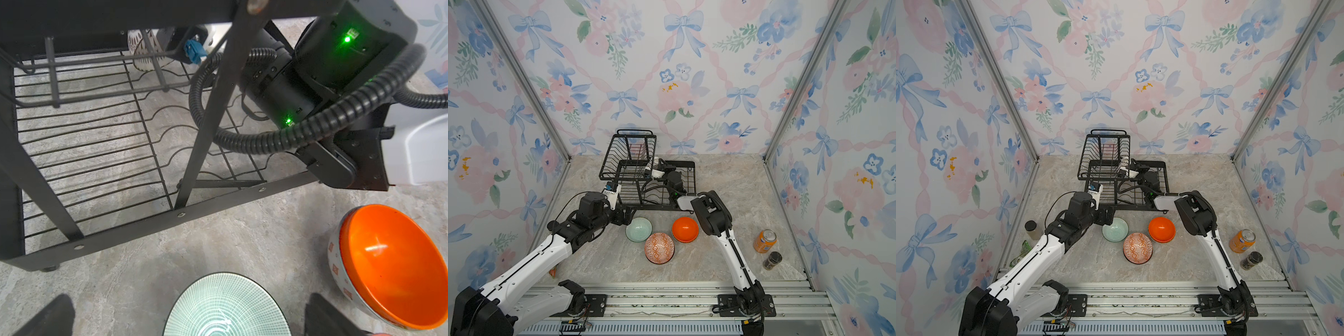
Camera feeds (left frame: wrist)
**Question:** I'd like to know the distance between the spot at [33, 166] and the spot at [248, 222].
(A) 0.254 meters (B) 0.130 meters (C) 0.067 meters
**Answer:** A

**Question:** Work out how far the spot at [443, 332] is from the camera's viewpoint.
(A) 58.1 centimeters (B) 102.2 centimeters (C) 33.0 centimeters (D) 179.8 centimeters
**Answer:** C

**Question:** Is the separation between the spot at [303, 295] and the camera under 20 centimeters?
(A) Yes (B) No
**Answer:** B

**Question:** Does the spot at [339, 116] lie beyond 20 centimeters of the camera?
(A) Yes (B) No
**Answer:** B

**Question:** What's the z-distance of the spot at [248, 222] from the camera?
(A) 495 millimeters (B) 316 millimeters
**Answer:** B

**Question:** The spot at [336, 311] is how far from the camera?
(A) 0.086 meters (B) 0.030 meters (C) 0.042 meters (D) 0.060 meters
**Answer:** A

